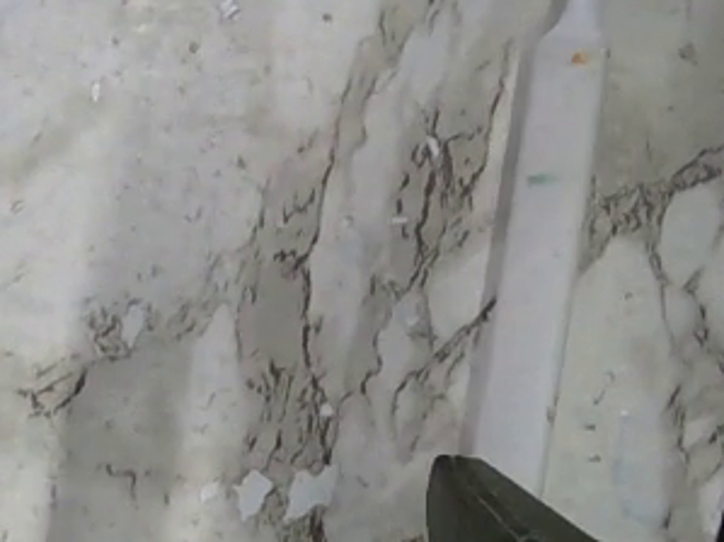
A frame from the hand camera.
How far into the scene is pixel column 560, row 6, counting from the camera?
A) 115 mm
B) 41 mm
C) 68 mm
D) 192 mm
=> D) 192 mm
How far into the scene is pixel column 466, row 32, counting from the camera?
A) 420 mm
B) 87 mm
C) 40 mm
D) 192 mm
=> D) 192 mm
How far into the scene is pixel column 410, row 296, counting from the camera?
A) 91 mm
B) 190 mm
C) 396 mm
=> B) 190 mm
